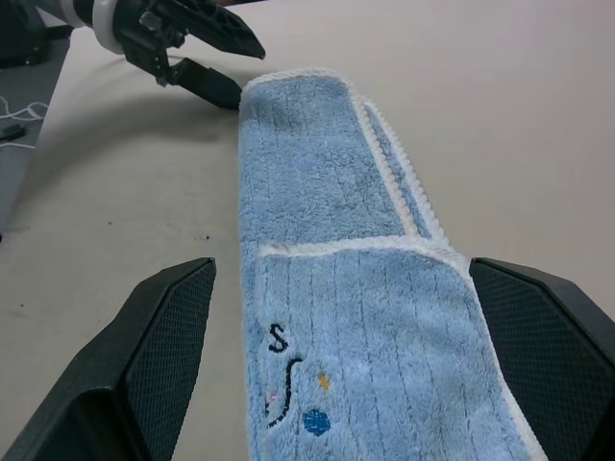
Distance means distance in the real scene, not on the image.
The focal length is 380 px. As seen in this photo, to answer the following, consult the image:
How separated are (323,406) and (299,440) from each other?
1.5 centimetres

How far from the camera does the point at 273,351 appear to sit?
163 millimetres

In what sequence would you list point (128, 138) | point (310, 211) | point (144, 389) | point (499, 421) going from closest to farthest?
point (144, 389) → point (499, 421) → point (310, 211) → point (128, 138)

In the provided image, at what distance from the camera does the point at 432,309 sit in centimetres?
17.3

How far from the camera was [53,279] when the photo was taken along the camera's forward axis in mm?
227

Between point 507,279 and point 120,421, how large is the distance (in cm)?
8.1

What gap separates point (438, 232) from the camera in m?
0.217

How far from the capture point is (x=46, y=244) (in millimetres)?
246

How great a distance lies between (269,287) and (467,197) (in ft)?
0.463

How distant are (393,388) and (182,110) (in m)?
0.284

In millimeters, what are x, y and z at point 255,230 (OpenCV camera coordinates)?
(-27, -1, 223)

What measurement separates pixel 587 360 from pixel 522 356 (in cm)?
1.9

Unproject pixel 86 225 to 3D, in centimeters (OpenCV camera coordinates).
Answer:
(-14.6, -0.4, 25.5)

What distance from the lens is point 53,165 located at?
0.298 m

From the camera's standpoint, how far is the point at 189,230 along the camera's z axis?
0.245 meters

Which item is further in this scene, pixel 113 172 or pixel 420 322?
pixel 113 172

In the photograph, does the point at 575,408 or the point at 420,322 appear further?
the point at 420,322

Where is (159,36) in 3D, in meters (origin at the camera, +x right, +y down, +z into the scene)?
(-0.102, -0.139, 0.268)

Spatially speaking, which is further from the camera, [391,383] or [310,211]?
[310,211]

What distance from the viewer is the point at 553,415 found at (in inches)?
2.71

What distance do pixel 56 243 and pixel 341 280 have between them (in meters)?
0.190

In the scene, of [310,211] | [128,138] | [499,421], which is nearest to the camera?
[499,421]

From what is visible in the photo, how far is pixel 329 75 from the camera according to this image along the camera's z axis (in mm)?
322
